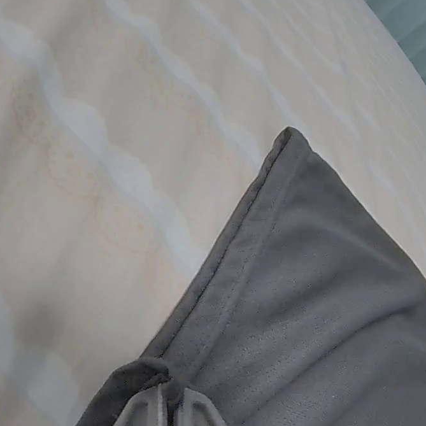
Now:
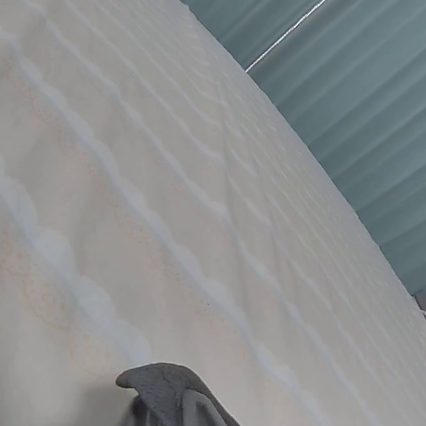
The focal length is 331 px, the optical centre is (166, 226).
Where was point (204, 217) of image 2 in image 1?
[327, 72]
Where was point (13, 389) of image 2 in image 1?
[255, 128]
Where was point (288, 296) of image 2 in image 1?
[386, 141]
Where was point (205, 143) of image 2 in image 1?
[318, 23]
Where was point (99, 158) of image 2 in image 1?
[260, 23]
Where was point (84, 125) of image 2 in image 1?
[244, 0]
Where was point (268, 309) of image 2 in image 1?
[373, 142]
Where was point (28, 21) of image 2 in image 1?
out of view
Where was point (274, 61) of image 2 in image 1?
out of view
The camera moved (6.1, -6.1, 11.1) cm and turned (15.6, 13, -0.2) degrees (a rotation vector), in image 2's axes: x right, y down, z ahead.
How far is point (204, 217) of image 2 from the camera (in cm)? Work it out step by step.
Same point in image 1: (327, 72)
Lens distortion: too large to triangulate
Estimated depth ≈ 25.8 cm
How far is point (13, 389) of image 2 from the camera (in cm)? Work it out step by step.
Same point in image 1: (255, 128)
Lens distortion: too large to triangulate
Estimated depth ≈ 10.2 cm
